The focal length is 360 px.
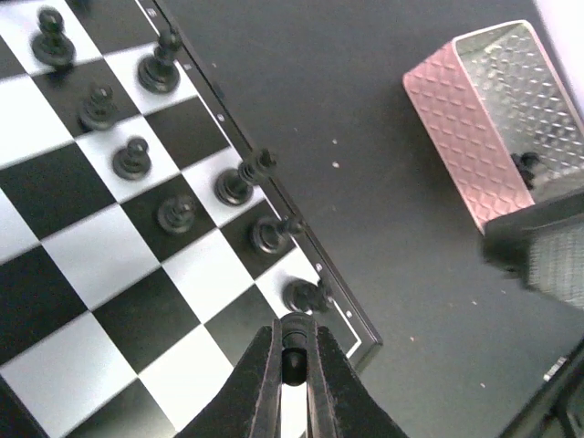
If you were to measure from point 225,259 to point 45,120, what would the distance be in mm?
94

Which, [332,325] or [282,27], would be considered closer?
[332,325]

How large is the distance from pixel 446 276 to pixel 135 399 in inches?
8.89

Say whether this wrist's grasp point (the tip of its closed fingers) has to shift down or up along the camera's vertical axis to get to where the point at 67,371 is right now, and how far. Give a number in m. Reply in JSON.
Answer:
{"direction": "down", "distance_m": 0.021}

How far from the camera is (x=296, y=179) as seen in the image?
8.77 inches

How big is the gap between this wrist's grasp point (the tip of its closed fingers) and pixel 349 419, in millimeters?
45

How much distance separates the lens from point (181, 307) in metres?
0.153

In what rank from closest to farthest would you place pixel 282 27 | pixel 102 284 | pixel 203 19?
pixel 102 284 < pixel 203 19 < pixel 282 27

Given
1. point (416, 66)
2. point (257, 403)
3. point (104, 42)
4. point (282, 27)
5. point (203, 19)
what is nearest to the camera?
point (257, 403)

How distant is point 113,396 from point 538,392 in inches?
12.88

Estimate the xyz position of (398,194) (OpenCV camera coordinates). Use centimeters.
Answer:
(7.9, -2.0, 26.8)

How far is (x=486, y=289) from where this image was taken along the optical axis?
0.968ft

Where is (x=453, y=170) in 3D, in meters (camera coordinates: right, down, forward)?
(0.137, -0.044, 0.306)

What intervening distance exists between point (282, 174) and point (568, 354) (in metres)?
0.331

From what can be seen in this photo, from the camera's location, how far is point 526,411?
0.281m

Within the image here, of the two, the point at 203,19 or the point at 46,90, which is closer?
the point at 46,90

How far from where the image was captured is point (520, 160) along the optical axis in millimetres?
364

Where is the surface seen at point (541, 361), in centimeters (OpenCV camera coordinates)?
(21.8, 12.3, 31.0)

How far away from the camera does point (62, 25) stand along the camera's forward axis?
138mm

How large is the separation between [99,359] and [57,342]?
16mm

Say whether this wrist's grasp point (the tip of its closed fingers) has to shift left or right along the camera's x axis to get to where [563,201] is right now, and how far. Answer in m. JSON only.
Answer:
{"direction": "right", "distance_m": 0.091}

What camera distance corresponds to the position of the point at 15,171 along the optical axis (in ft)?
0.441

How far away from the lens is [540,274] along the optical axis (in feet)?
0.294

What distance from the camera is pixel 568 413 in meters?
0.292

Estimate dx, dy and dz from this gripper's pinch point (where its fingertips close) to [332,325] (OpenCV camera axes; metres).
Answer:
(0.020, 0.022, 0.095)

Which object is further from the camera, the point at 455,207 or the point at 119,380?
the point at 455,207

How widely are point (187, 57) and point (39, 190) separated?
9.8cm
